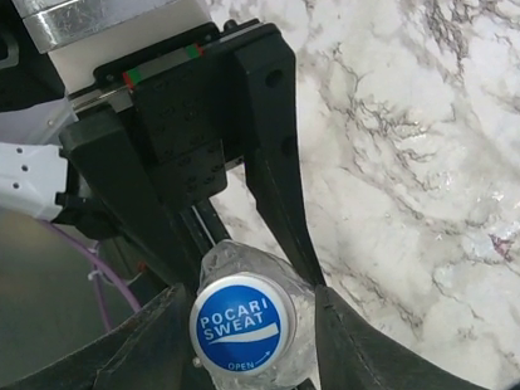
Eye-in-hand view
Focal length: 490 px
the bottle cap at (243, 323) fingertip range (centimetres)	1
